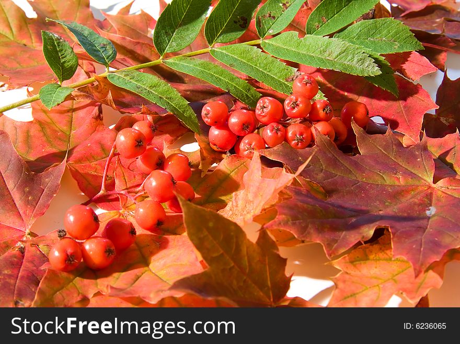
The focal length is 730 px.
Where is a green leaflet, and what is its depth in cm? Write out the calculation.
Position in the image: (322, 53)
Edges: (262, 41), (379, 69)
Apparent size = √((379 − 262)² + (69 − 41)²) = 120 px
Actual size ≈ 3.8 cm
Depth = focal length × actual size / apparent size = 730 × 3.8 / 120 = 23.1 cm
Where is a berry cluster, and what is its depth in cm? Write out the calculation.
Position in the image: (281, 121)
Edges: (209, 130), (367, 111)
Apparent size = √((367 − 209)² + (130 − 111)²) = 159 px
Actual size ≈ 5.0 cm
Depth = focal length × actual size / apparent size = 730 × 5.0 / 159 = 23.0 cm
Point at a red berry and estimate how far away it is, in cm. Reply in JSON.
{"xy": [80, 222], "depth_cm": 20.1}
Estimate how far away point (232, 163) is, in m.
0.225
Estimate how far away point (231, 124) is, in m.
0.228
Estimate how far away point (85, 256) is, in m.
0.199
